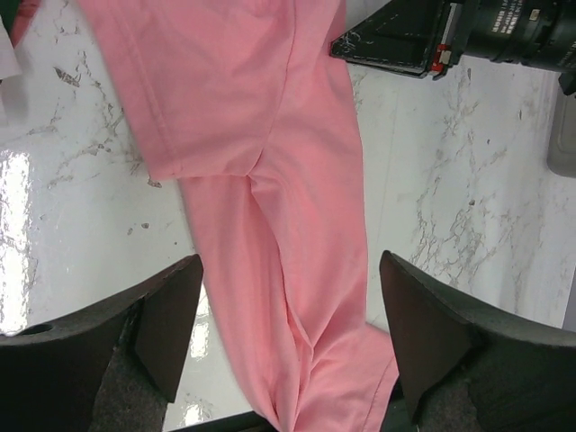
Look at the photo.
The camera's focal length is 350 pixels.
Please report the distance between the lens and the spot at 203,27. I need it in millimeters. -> about 267 millimeters
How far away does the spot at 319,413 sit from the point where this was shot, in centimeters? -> about 37.3 centimeters
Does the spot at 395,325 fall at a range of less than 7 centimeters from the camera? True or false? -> false
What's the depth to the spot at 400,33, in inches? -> about 11.1 inches
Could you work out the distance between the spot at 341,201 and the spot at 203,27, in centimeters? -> about 19.6 centimeters
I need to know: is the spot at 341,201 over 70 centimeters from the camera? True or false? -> false
